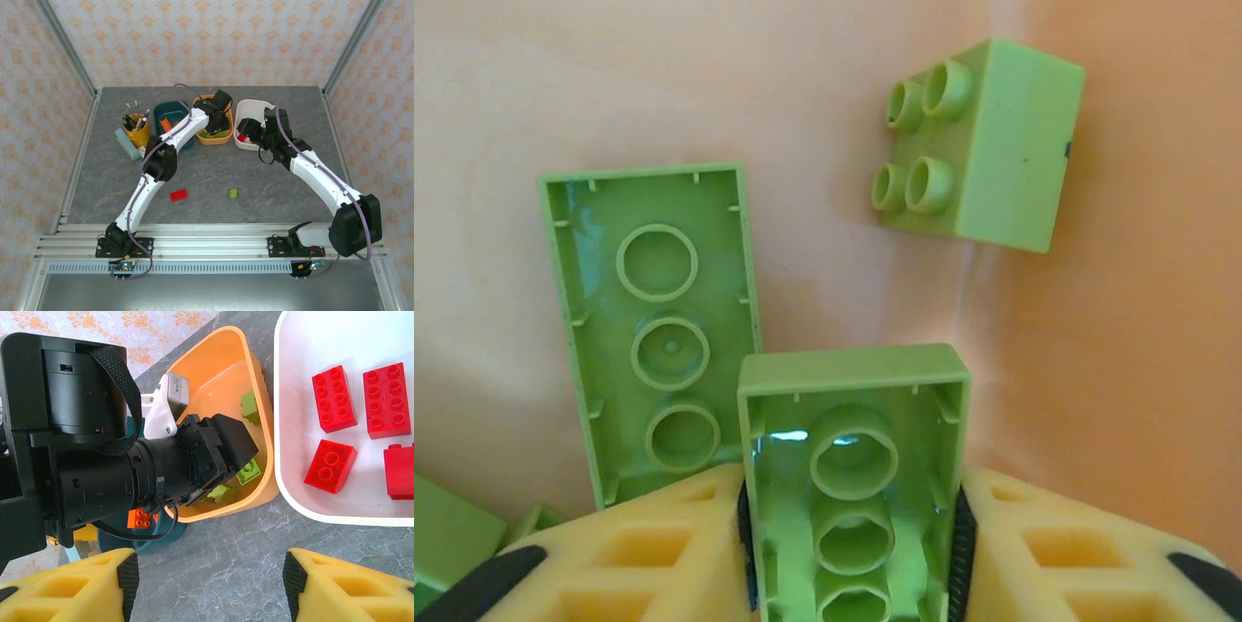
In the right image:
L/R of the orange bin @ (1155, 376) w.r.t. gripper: right
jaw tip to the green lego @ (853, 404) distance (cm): 2.4
